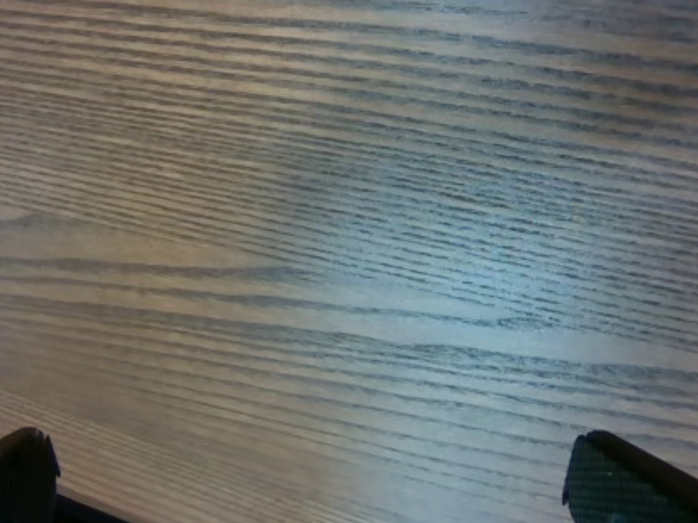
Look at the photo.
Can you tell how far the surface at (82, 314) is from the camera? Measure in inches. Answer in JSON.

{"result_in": 8.9}

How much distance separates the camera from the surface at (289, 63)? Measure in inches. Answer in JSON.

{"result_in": 5.6}

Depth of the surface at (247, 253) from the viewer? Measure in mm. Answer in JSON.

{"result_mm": 180}

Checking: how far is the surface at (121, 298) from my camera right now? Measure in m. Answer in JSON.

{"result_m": 0.211}

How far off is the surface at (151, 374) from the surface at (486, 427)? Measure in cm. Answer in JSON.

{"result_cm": 13.7}

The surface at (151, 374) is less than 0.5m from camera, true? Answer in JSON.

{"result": true}

